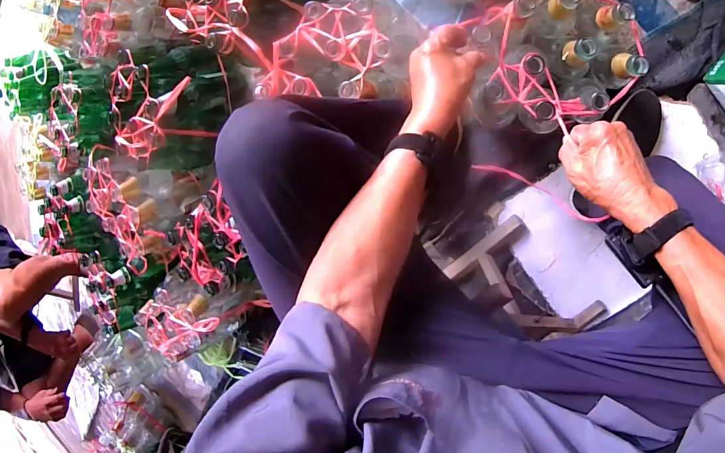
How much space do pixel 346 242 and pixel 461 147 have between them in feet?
1.37

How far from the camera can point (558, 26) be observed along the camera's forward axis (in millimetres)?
486

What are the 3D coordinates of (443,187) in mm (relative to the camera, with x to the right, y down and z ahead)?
(149, -72, 741)

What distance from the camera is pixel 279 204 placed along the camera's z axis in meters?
0.36

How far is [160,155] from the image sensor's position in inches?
30.02

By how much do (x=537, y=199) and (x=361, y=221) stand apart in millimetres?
447

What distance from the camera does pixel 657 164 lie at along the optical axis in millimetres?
553

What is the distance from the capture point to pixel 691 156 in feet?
1.86

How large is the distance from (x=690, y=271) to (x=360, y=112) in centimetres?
40.3

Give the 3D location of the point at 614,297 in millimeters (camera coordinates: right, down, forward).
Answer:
(489, 161, 699)

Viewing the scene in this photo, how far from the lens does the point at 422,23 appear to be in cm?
68.8

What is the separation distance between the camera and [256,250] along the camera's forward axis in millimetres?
385

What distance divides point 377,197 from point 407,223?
39 millimetres

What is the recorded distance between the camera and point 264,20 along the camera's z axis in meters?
0.61

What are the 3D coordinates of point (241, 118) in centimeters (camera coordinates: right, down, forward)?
(-11.6, -9.3, 35.7)

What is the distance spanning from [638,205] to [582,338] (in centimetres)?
18.0

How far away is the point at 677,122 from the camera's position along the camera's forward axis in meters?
0.56

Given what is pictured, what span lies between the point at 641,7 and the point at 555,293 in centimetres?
59.4
